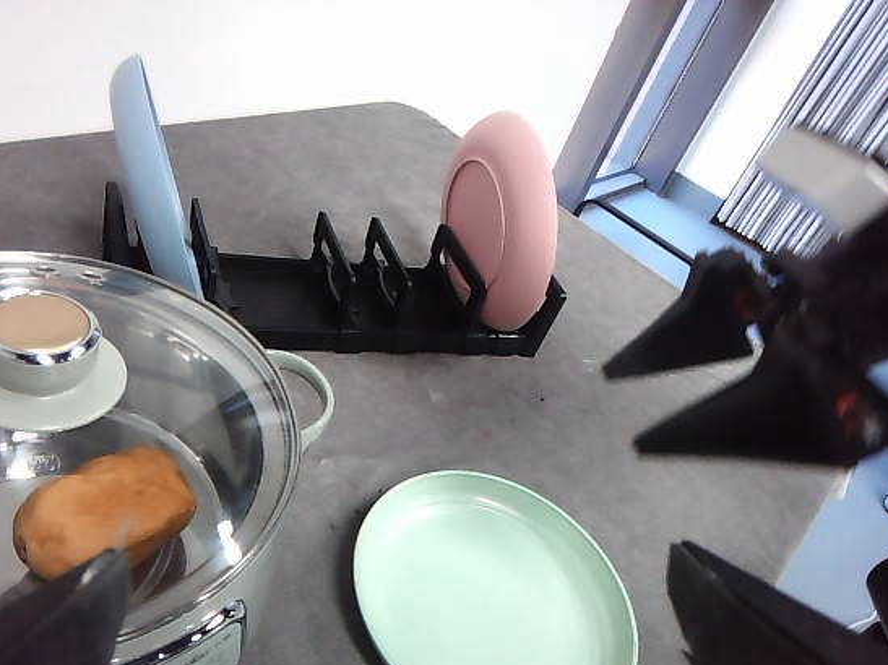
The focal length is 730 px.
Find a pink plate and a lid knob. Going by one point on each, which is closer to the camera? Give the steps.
Pink plate: at (497, 195), depth ≈ 63.7 cm
Lid knob: at (36, 344), depth ≈ 30.1 cm
Depths: 30.1 < 63.7
Answer: lid knob
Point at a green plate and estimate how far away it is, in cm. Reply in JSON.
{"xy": [497, 612], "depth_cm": 51.2}
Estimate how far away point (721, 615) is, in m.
0.10
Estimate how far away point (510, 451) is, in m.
0.64
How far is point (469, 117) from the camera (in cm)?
138.5
